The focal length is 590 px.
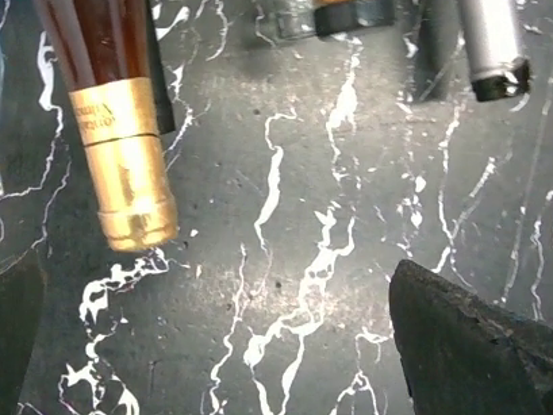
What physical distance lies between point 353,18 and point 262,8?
166 mm

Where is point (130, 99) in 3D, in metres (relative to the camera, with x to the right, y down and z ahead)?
(-0.052, -0.038, 0.201)

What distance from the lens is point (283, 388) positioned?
0.382 metres

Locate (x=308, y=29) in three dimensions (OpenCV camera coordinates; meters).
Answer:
(0.016, -0.090, 0.294)

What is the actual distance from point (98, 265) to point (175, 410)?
107 millimetres

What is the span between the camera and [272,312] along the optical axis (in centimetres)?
37.3

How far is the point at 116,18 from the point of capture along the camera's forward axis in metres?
0.196

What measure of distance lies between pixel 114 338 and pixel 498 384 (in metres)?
0.306

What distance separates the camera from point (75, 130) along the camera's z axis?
1.114ft

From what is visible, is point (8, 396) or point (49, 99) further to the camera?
point (49, 99)

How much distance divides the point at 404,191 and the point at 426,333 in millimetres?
255

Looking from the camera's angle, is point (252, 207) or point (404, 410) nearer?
point (252, 207)

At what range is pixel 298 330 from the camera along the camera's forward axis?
0.378 meters

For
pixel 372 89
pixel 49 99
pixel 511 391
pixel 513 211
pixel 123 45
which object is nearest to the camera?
pixel 511 391

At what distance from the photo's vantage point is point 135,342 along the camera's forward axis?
0.365 m

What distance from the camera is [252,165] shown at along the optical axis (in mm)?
357

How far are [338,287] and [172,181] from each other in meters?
0.124

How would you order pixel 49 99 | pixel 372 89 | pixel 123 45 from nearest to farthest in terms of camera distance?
pixel 123 45 → pixel 49 99 → pixel 372 89

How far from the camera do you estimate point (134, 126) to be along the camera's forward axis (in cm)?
20.3

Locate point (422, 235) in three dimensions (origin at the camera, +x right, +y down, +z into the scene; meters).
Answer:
(0.091, 0.018, 0.378)

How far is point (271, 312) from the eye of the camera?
373mm

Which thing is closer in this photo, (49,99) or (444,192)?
(49,99)

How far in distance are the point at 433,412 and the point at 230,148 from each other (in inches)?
9.89
